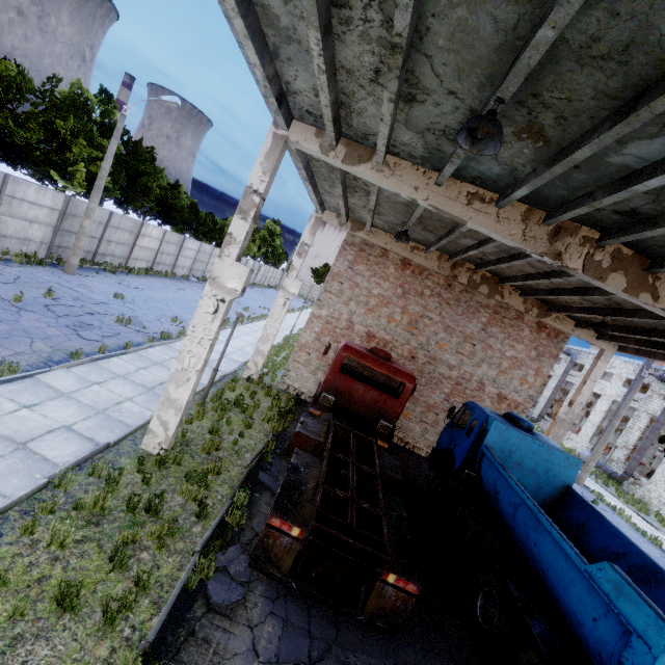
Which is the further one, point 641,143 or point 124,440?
point 124,440

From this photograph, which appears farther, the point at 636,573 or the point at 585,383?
the point at 585,383

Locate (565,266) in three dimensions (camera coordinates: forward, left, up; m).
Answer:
(6.70, -4.70, 1.33)

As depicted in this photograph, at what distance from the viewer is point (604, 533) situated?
7.97m

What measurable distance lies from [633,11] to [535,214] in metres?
4.24

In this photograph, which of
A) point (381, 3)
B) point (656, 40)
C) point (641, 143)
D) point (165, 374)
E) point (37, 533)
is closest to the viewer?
point (656, 40)

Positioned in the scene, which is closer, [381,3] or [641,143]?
[381,3]

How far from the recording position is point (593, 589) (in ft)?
16.9

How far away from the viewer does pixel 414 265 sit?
1441 centimetres

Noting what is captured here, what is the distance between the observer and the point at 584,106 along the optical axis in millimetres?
3797

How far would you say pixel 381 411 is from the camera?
11.2m

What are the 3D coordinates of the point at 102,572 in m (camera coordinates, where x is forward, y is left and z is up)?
(4.97, 3.44, -3.58)

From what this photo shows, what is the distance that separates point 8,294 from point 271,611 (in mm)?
14000

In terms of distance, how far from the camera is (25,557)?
471 cm

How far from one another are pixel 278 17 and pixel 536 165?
427 cm

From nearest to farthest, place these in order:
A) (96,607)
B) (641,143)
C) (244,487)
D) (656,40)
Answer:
1. (656,40)
2. (641,143)
3. (96,607)
4. (244,487)

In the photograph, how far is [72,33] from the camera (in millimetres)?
75750

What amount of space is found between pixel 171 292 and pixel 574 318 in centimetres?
2386

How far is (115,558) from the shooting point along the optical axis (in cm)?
487

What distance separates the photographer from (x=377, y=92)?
4953mm

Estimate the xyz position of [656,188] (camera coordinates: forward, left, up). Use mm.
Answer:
(4738, -4612, 2051)

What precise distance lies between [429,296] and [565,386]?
4581cm

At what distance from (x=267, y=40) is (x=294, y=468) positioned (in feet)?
24.4
